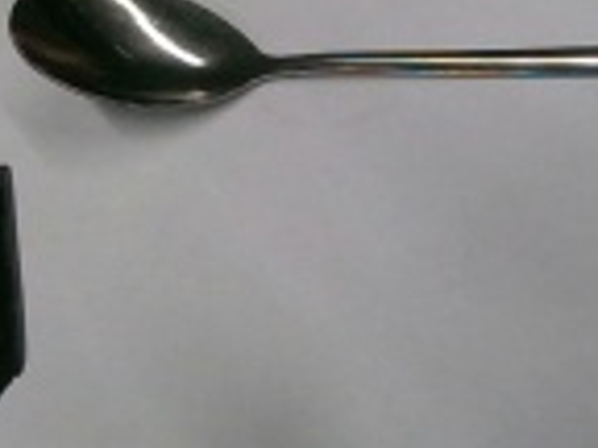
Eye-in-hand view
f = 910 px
The point at (56, 275) is less than 6.9 cm from camera, true? Return a boolean.
Answer: false
Estimate depth: the point at (492, 35). Roughly is fine.
Answer: 18 cm
Find the distance between the spoon at (168, 47) and the camera. Roughly is fine.
Answer: 18 cm
i need the depth for the point at (429, 371)
Roughly is fine.
Answer: 14 cm
Please report the distance between the lens and the point at (80, 280). Roughly is fine.
Answer: 17 cm
Tell me if the point at (325, 429) is nearer to the camera than 6 cm. Return a boolean.
Answer: false
